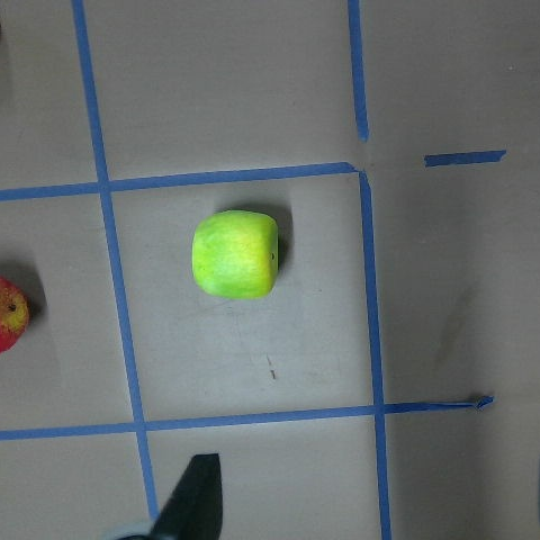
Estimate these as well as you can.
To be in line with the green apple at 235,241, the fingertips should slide 0.098 m to the left.
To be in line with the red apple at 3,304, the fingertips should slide 0.308 m to the left.
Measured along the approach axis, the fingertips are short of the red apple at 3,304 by 0.294 m.
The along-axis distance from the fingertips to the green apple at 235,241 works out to 0.262 m.
